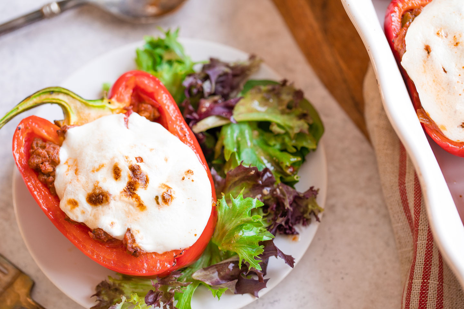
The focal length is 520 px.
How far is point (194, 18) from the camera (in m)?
0.394
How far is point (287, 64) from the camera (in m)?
0.381
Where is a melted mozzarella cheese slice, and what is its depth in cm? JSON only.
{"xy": [134, 182], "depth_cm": 26.3}
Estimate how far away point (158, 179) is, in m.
0.269
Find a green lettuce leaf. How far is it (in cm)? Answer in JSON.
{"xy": [256, 151], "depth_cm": 32.2}
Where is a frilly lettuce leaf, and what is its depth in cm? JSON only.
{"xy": [272, 198], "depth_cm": 30.5}
